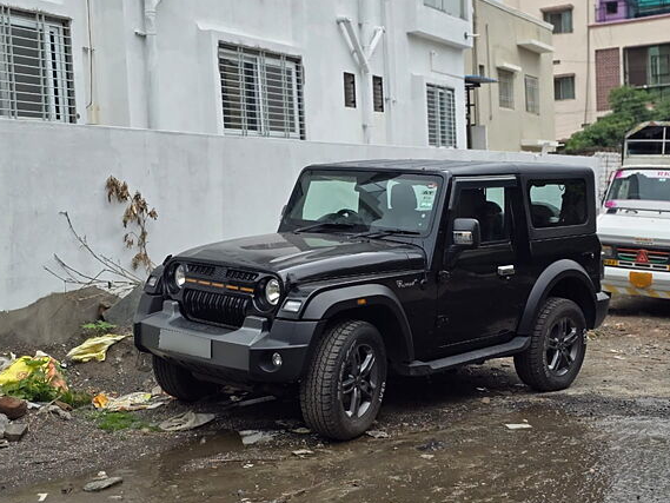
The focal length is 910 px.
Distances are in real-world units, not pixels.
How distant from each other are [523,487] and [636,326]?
6558 millimetres

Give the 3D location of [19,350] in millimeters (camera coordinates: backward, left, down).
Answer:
(-8020, 2781, 872)

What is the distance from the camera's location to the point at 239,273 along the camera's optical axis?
600 centimetres

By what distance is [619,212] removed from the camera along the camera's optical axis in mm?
12319

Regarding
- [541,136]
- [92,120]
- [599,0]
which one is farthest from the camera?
[599,0]

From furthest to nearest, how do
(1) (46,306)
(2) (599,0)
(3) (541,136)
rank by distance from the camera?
1. (2) (599,0)
2. (3) (541,136)
3. (1) (46,306)

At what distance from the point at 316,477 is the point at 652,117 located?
120 feet

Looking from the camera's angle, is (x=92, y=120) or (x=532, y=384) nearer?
(x=532, y=384)

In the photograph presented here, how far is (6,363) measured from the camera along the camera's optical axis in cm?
755

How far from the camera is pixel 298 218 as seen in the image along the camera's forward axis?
7.39 meters

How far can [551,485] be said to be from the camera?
5165mm

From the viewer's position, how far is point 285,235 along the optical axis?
7076 mm

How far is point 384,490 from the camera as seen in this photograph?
16.6 ft

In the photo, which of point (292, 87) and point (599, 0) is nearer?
point (292, 87)

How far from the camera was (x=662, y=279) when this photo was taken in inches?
440

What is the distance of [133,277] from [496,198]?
4084 millimetres

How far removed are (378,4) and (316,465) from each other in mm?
12532

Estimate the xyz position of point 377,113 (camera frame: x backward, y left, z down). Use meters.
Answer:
(-16.84, -0.79, -2.55)

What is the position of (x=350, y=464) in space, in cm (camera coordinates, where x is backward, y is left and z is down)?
(-553, -9, 130)

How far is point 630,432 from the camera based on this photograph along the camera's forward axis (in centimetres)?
626

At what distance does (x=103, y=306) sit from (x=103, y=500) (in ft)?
13.2

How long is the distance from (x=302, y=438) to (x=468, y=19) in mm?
15601
